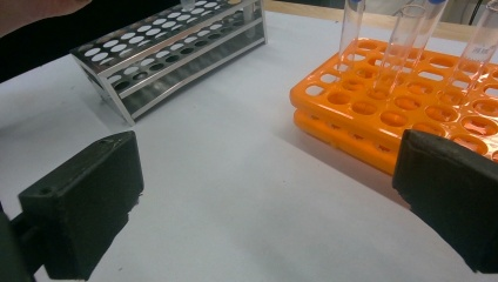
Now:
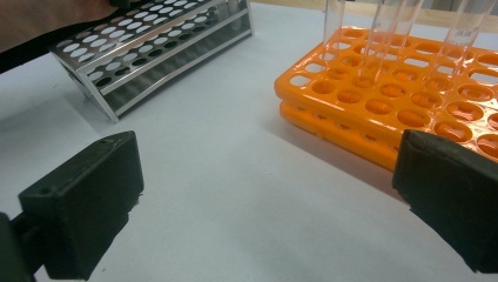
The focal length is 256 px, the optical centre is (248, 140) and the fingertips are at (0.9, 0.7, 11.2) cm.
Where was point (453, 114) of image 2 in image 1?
[468, 128]
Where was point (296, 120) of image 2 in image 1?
[310, 129]
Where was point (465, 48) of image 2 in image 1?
[482, 64]
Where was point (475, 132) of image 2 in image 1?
[490, 147]
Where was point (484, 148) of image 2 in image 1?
out of view
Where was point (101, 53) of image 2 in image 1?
[121, 57]
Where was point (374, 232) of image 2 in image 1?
[386, 241]
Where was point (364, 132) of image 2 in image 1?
[378, 142]
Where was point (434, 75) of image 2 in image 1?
[449, 89]
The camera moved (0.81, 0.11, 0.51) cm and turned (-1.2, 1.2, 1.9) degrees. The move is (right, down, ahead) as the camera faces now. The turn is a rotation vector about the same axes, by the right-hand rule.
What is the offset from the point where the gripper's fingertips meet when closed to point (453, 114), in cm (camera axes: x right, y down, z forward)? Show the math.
Same point in image 1: (468, 128)
Lens distortion: small
With the camera's turn undone = (468, 128) rotated by (1.2, -1.2, -1.9) degrees = (459, 116)
Disparity in x = 459 - 453 = 6 px, too small to triangulate
Depth ≈ 16.7 cm
Right of the camera = (x - centre x) × depth / focal length = (453 - 248) × 16.7 / 256 = 13.4 cm
Down from the camera = (y - centre y) × depth / focal length = (114 - 140) × 16.7 / 256 = -1.7 cm
Offset = (right, down, depth) - fingertips = (13.4, -1.7, 16.7) - (0.9, 0.7, 11.2) = (12.5, -2.4, 5.5) cm
Between the fingers? no
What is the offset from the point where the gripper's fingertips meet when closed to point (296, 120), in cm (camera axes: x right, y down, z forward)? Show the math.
Same point in image 1: (310, 129)
Lens distortion: small
With the camera's turn undone = (310, 129) rotated by (1.2, -1.2, -1.9) degrees = (304, 122)
Disparity in x = 304 - 296 = 8 px, too small to triangulate
Depth ≈ 23.0 cm
Right of the camera = (x - centre x) × depth / focal length = (296 - 248) × 23.0 / 256 = 4.3 cm
Down from the camera = (y - centre y) × depth / focal length = (120 - 140) × 23.0 / 256 = -1.8 cm
Offset = (right, down, depth) - fingertips = (4.3, -1.8, 23.0) - (0.9, 0.7, 11.2) = (3.4, -2.5, 11.8) cm
Between the fingers? no
